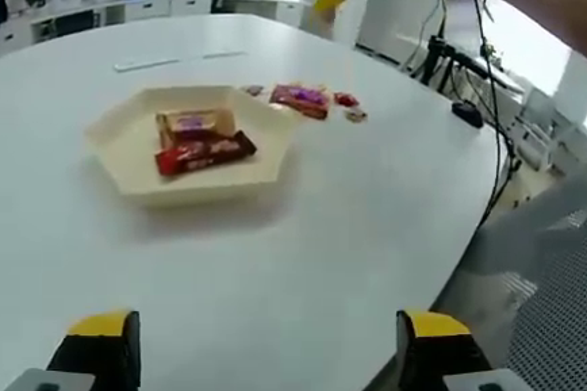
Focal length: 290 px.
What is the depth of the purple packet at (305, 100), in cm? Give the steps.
Real size ≈ 8.0 cm
Edges: (273, 91), (327, 107)
Apparent size = √((327 - 273)² + (107 - 91)²) = 56 px
Depth = focal length · real size / apparent size = 290 · 8.0 / 56 = 41.4 cm
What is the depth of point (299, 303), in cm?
17.6
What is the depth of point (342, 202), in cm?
25.6
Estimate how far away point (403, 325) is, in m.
0.10
